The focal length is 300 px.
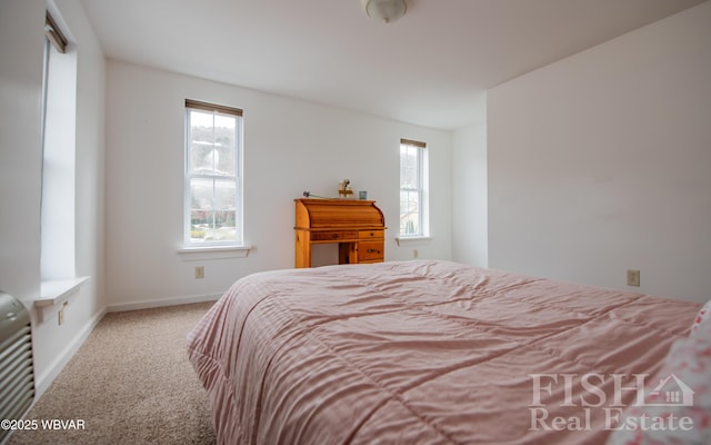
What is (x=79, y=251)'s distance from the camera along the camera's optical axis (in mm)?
2209

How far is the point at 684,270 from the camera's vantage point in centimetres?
220

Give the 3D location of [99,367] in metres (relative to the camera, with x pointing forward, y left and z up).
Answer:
(1.85, 1.57, -0.89)

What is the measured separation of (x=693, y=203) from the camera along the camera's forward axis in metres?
2.16

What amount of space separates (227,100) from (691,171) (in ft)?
13.8

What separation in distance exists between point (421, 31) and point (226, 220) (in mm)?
2765

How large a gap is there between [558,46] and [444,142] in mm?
2629

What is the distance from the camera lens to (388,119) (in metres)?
4.64

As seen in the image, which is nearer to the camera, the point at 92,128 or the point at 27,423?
the point at 27,423

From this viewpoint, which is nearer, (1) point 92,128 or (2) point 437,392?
(2) point 437,392

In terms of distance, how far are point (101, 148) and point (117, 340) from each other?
68.8 inches

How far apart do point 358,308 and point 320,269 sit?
760 mm

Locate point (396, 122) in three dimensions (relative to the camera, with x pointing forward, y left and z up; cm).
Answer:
(473, -64, 156)

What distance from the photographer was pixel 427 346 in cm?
73

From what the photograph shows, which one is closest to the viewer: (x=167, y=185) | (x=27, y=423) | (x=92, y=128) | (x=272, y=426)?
(x=272, y=426)

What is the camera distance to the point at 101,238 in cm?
279

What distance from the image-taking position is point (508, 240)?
3365mm

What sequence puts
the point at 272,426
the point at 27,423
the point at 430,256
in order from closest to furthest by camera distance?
1. the point at 272,426
2. the point at 27,423
3. the point at 430,256

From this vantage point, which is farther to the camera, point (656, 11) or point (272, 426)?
point (656, 11)

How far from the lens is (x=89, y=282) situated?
2430mm

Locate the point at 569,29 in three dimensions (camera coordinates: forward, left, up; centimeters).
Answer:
(241, -171, 154)

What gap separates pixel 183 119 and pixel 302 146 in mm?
1341

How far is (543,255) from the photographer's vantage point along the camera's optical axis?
3041mm
